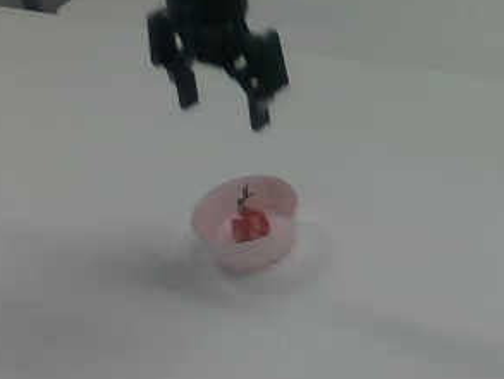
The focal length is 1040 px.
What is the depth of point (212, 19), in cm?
93.8
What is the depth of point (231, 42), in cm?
95.9
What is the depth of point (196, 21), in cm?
93.7
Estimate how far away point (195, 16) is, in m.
0.935
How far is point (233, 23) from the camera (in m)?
0.950
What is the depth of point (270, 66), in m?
0.955
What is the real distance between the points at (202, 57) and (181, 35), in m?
0.029
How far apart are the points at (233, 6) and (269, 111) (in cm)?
11.1
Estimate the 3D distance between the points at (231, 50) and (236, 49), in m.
0.006
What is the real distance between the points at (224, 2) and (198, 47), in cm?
7.0
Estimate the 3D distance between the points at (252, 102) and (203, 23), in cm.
9.1
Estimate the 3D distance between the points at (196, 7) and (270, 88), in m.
0.099
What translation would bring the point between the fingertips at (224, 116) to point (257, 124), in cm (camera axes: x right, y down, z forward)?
3.6, 0.8, -3.5
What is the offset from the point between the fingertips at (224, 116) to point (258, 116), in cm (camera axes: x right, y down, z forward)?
3.8, 0.0, -3.9
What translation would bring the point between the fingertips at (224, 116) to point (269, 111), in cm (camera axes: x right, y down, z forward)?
4.8, -0.5, -3.6
